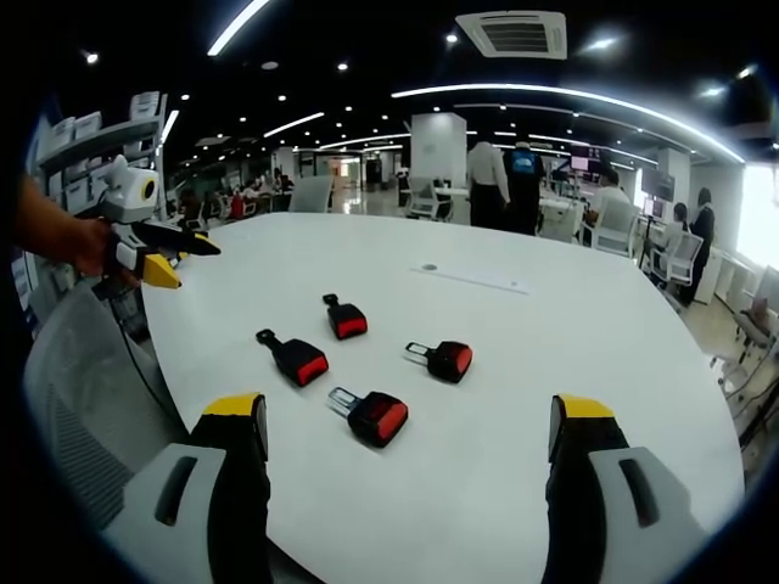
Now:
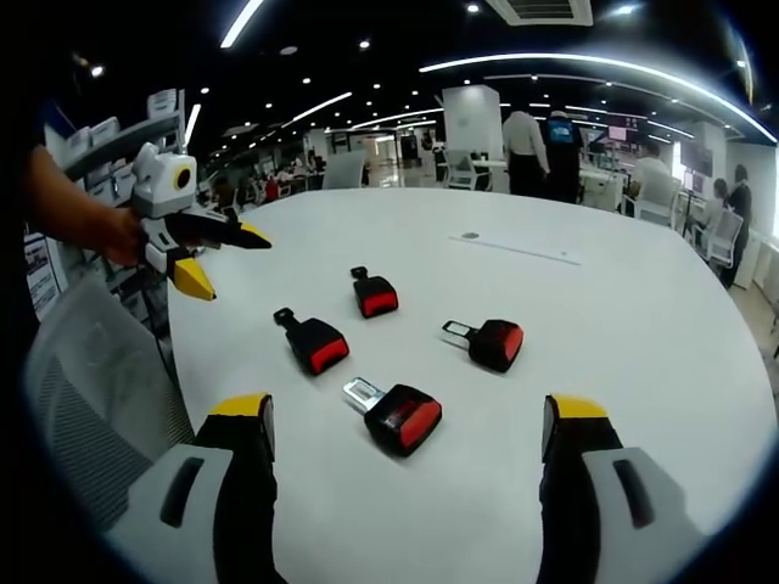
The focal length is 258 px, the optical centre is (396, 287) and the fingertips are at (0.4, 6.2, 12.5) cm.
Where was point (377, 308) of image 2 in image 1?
[350, 331]
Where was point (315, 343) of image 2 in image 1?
[300, 360]
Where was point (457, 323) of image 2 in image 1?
[417, 344]
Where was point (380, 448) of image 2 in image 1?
[361, 441]
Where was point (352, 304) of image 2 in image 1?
[326, 327]
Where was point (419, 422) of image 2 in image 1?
[391, 419]
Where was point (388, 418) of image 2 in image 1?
[367, 416]
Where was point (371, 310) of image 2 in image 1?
[344, 333]
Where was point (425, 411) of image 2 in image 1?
[395, 411]
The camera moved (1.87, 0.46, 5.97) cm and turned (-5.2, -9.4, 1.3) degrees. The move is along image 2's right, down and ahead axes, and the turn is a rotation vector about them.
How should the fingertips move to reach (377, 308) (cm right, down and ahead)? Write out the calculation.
Same point in image 1: (350, 331)
Lens distortion: too large to triangulate
Depth by eye ≈ 34.3 cm
Right of the camera = (x - centre x) · depth / focal length = (377 - 396) · 34.3 / 258 = -2.5 cm
Down from the camera = (y - centre y) · depth / focal length = (308 - 287) · 34.3 / 258 = 2.8 cm
From the fingertips = (right, down, depth) - fingertips = (-2.5, 2.8, 34.3) - (0.4, 6.2, 12.5) = (-2.9, -3.4, 21.8) cm
Is that point where the fingertips would close? no
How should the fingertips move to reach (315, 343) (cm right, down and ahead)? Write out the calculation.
Same point in image 1: (300, 360)
Lens distortion: too large to triangulate
Depth by eye ≈ 26.6 cm
Right of the camera ≈ -8.8 cm
Down from the camera ≈ 6.1 cm
From the fingertips = (right, down, depth) - fingertips = (-8.8, 6.1, 26.6) - (0.4, 6.2, 12.5) = (-9.2, -0.1, 14.1) cm
Is that point where the fingertips would close? no
